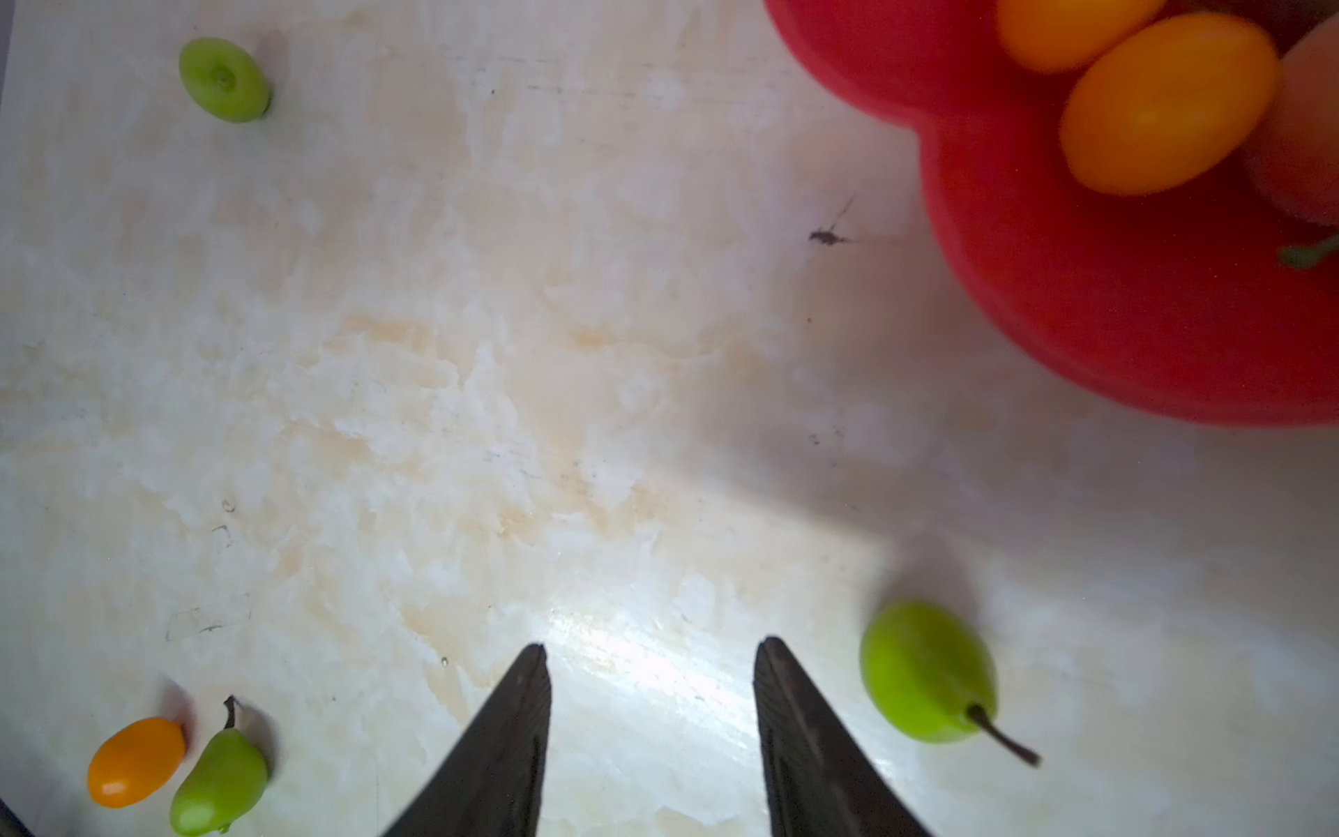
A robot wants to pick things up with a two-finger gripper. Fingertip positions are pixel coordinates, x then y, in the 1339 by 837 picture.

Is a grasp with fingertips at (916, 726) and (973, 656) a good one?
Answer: No

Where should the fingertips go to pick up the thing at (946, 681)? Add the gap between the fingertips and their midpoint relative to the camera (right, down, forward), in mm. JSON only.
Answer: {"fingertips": [[833, 761], [1025, 570]], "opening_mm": 70, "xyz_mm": [71, 67, 123]}

